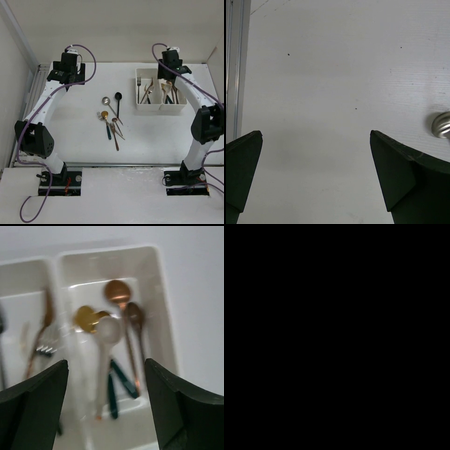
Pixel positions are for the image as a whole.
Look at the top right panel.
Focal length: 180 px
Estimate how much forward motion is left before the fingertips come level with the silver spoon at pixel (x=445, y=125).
approximately 3.8 in

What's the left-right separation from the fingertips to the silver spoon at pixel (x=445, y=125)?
right 8.5 in

